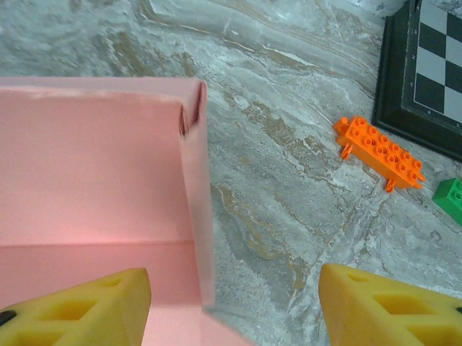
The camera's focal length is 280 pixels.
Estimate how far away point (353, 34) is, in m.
0.368
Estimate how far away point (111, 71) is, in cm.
27.4
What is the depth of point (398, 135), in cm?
33.7
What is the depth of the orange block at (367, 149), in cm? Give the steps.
Real size ≈ 11.9 cm
Endpoints: (334, 124), (419, 188)
Size in the image = √((419 - 334)² + (188 - 124)²) = 106 px
Distance from the camera = focal length × real size / size in the image = 280 × 11.9 / 106 = 31.4 cm
